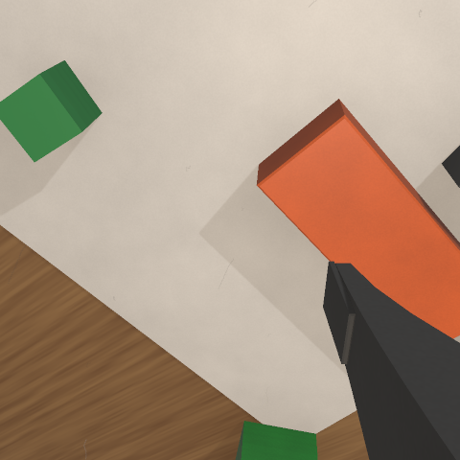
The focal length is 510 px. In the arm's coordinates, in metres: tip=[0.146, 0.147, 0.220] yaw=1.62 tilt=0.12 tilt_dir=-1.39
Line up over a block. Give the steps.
Block: pixel (376, 222)
Going straight down, the gripper lands at: (229, 86)
Gap right in the image ≈ 0.069 m
Gap up in the image ≈ -0.051 m
Image right, in the arm's axes = (cos(yaw), sin(yaw)) = (cos(1.62), sin(1.62)) = (-0.049, 0.999)
Image up, in the arm's axes = (-sin(yaw), cos(yaw)) = (-0.999, -0.049)
Move = gap right * image right + gap up * image up = 0.069 * (-0.049, 0.999) + (-0.051) * (-0.999, -0.049) = (0.048, 0.071) m
Target = tip + move = (0.146, 0.147) + (0.048, 0.071) = (0.194, 0.218) m
Length of the move = sqrt(0.048^2 + 0.071^2) = 0.086 m
Lined up before moving (within 0.02 m)? 0.086 >= 0.02, so no
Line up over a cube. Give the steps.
Cube: pixel (48, 110)
Going straight down, the gripper lands at: (229, 86)
Gap right in the image ≈ -0.073 m
Gap up in the image ≈ -0.006 m
Image right, in the arm's axes = (cos(yaw), sin(yaw)) = (cos(1.62), sin(1.62)) = (-0.049, 0.999)
Image up, in the arm's axes = (-sin(yaw), cos(yaw)) = (-0.999, -0.049)
Move = gap right * image right + gap up * image up = -0.073 * (-0.049, 0.999) + (-0.006) * (-0.999, -0.049) = (0.010, -0.073) m
Target = tip + move = (0.146, 0.147) + (0.010, -0.073) = (0.156, 0.074) m
Length of the move = sqrt(0.010^2 + (-0.073)^2) = 0.074 m
Lined up before moving (within 0.02 m)? 0.074 >= 0.02, so no
